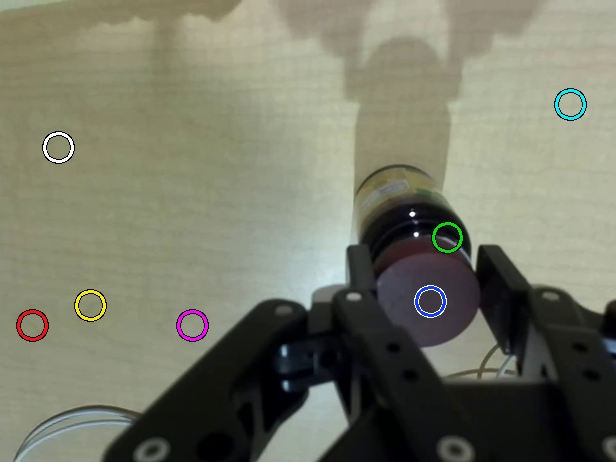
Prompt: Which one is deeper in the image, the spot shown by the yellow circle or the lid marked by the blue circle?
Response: The spot shown by the yellow circle.

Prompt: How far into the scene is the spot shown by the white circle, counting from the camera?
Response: About 253 mm.

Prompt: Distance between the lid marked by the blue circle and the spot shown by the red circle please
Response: About 252 mm.

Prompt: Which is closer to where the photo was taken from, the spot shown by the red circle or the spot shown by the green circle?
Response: The spot shown by the green circle.

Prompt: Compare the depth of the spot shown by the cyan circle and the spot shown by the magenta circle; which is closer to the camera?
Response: The spot shown by the cyan circle.

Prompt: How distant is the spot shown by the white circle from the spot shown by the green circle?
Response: About 203 mm.

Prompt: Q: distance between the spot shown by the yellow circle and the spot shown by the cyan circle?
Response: About 288 mm.

